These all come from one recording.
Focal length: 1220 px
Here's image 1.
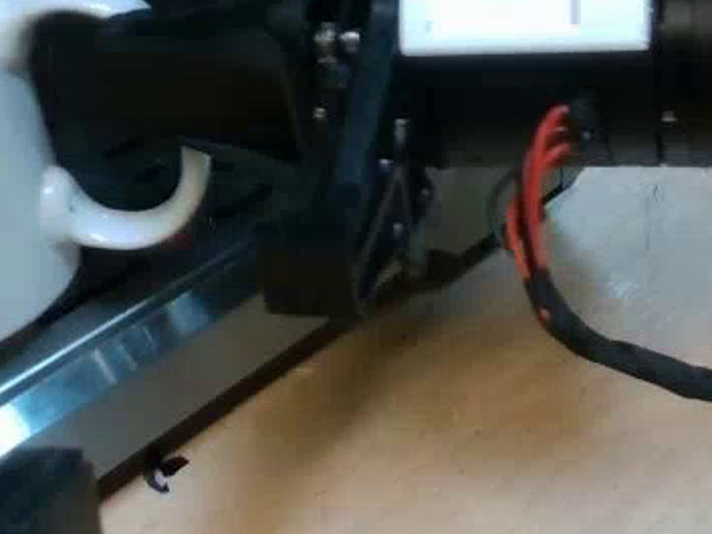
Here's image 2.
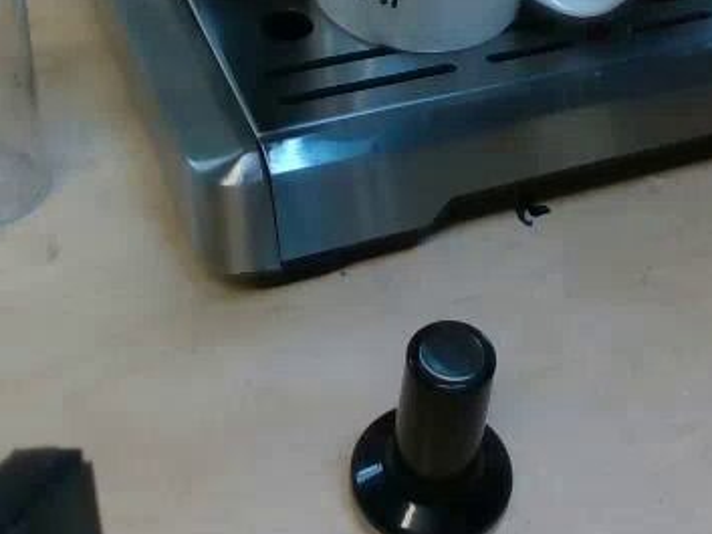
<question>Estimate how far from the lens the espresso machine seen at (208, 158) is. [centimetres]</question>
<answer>39.7 cm</answer>
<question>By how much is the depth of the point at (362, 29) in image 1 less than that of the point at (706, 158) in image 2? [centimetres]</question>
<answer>23.5 cm</answer>
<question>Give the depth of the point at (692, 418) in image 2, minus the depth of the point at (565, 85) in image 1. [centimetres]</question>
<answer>15.8 cm</answer>
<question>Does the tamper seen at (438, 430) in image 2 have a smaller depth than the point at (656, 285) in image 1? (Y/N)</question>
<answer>Y</answer>
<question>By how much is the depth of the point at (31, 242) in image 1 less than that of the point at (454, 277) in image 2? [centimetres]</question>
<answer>10.2 cm</answer>
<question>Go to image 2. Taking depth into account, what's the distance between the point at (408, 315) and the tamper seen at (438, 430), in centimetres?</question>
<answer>9.5 cm</answer>
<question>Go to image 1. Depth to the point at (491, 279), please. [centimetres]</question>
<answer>43.3 cm</answer>
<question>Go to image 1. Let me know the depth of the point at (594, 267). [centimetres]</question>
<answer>43.9 cm</answer>
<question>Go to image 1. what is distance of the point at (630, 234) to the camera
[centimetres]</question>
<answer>45.0 cm</answer>
